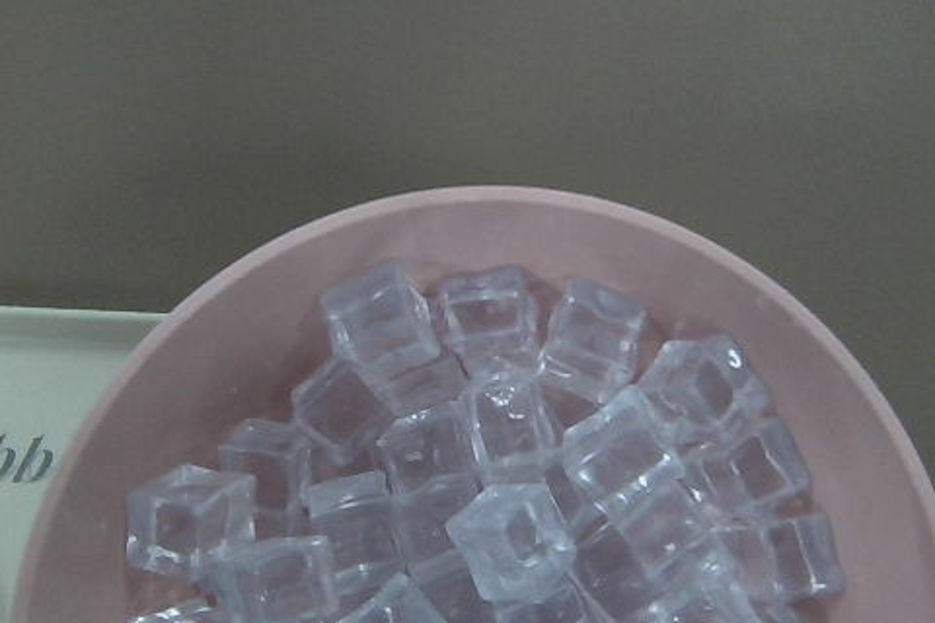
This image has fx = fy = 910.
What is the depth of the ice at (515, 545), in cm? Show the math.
Actual span ≈ 3.2 cm
Opposite edges: (486, 487), (543, 600)
Apparent span = sqrt((543 - 486)^2 + (600 - 487)^2) = 127 px
Depth = focal length * actual span / apparent span = 910 * 3.2 / 127 = 22.9 cm
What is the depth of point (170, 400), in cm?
20.8
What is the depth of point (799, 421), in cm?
22.6
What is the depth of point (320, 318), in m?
0.230
